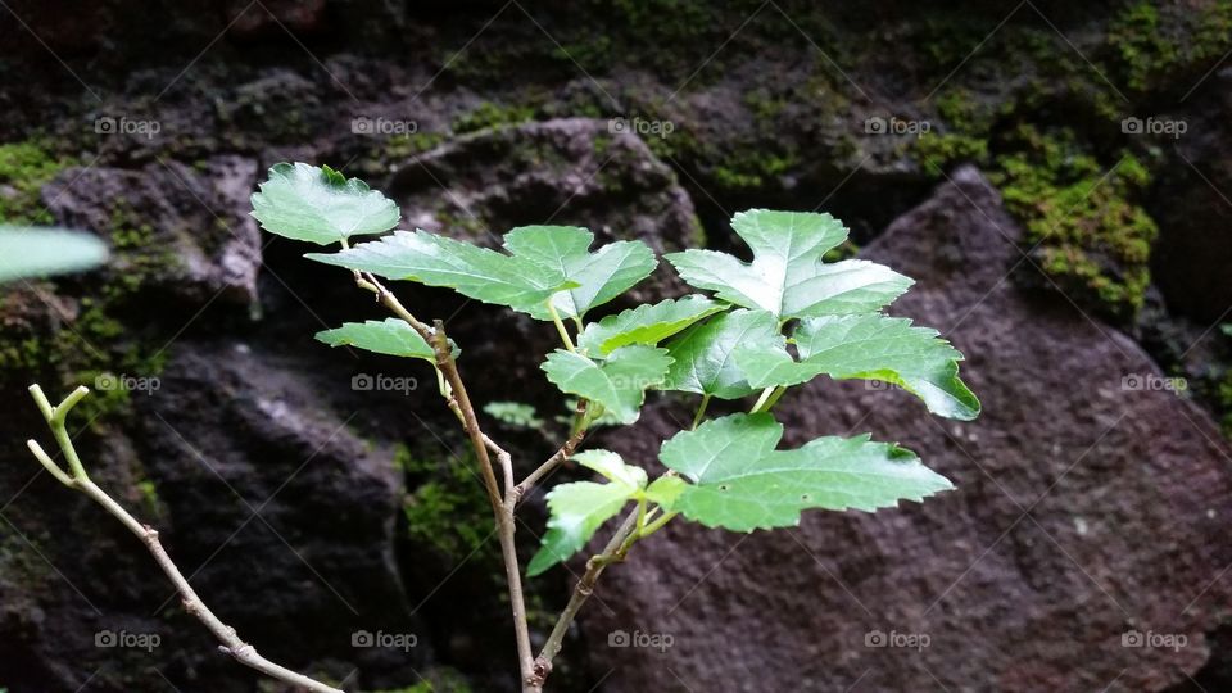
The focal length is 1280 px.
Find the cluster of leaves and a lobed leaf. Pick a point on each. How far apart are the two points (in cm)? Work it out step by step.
Cluster of leaves: pixel (664, 353), depth ≈ 40.8 cm
Lobed leaf: pixel (512, 270), depth ≈ 41.4 cm
Gap across the image ≈ 5.6 cm
Depth gap = 41.4 - 40.8 = 0.6 cm
Total distance = √(gap across the image² + depth gap²) = √(5.6² + 0.6²) = 5.6 cm
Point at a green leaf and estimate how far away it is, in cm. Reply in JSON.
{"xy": [787, 475], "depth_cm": 38.0}
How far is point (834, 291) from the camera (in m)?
0.45
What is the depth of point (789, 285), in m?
0.45
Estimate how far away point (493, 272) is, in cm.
41.1
